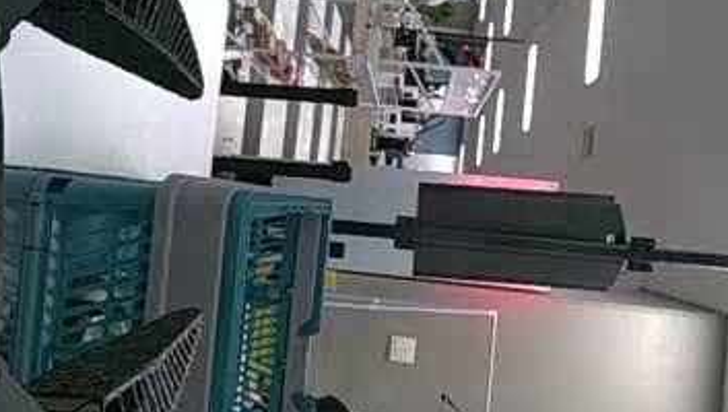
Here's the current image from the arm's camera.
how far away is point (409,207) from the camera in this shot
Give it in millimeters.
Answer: 2346 mm.
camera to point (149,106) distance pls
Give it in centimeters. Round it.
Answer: 57 cm.
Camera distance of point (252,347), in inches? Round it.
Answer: 24 in.
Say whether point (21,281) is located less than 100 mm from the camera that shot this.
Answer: No.
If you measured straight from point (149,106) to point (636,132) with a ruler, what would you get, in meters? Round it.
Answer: 3.45 m.
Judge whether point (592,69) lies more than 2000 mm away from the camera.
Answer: Yes.
